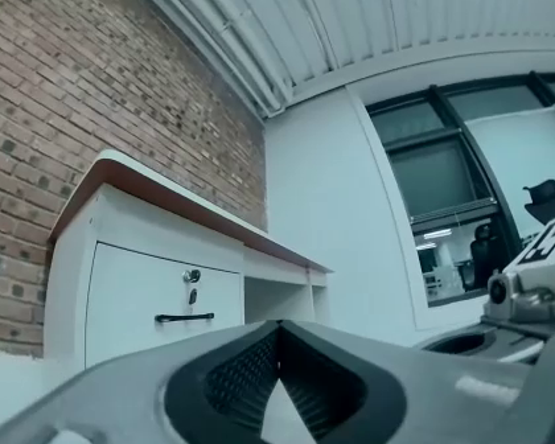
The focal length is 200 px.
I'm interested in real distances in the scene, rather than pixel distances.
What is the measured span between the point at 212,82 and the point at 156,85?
676mm

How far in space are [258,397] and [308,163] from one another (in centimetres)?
190.2

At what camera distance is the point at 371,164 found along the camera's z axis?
154.7 cm

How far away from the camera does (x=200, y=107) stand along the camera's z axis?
1271mm

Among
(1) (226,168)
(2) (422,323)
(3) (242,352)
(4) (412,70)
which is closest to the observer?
(3) (242,352)

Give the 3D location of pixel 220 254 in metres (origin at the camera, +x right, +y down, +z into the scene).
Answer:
(-0.119, 0.067, 0.402)

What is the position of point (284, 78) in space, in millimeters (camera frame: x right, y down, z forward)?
(83, -1709, 2085)

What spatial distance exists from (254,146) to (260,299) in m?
1.53

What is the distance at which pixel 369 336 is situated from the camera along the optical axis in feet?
3.79

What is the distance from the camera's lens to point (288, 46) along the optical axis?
1745 mm

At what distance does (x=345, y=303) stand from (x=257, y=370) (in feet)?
4.64

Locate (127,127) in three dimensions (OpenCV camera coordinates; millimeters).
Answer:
(-699, -444, 757)

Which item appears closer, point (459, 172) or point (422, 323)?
point (422, 323)

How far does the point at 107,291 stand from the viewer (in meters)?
0.20

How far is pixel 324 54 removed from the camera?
5.983ft

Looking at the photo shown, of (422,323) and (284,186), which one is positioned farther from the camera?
(284,186)

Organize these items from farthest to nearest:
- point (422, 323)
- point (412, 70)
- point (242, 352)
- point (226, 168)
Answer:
point (412, 70)
point (226, 168)
point (422, 323)
point (242, 352)

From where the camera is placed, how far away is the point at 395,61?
1.65 meters

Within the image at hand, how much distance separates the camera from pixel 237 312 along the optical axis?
40.4 centimetres

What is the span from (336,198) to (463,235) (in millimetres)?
1172

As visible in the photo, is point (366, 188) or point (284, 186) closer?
point (366, 188)

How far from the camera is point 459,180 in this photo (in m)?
1.46

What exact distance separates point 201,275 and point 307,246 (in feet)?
4.26
